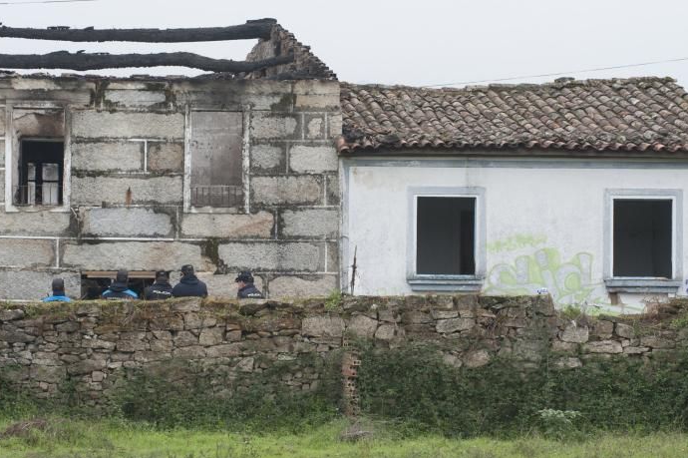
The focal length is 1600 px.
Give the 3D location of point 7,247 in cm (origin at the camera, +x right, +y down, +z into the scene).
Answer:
(-466, 26, 2206)

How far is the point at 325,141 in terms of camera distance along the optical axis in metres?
22.8

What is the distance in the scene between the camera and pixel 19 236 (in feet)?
72.5

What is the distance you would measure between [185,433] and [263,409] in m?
0.96

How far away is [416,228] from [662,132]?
3943mm

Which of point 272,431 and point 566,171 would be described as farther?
point 566,171

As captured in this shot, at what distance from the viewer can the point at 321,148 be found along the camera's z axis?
74.6 ft

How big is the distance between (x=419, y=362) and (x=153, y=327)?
2.89m

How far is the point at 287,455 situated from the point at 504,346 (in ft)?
10.4

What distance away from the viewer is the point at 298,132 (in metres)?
22.8

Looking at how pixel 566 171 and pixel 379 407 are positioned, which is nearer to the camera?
pixel 379 407

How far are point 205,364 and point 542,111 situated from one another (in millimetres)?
9123

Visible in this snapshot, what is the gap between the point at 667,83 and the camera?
25.8 metres

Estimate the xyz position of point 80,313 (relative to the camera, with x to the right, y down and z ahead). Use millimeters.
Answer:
(-2836, 912, 17148)

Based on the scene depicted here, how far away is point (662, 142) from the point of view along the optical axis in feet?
76.0

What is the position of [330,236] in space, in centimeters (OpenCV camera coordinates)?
(-19, 11, 2260)

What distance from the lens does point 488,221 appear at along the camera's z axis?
75.5 ft

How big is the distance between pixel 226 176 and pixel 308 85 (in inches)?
69.4

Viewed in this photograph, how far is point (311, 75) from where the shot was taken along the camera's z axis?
23.1 meters

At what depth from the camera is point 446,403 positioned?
56.4ft

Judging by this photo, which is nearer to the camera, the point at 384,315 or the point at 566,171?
the point at 384,315
